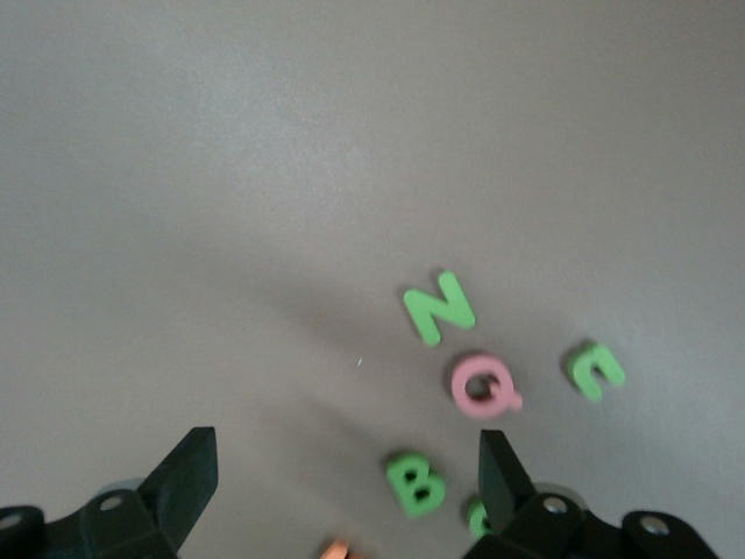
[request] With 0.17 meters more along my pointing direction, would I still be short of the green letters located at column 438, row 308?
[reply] No.
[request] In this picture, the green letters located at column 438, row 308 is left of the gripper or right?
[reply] Right.
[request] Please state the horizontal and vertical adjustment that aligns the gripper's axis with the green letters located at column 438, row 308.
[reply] Right 0.043 meters, up 0.043 meters.
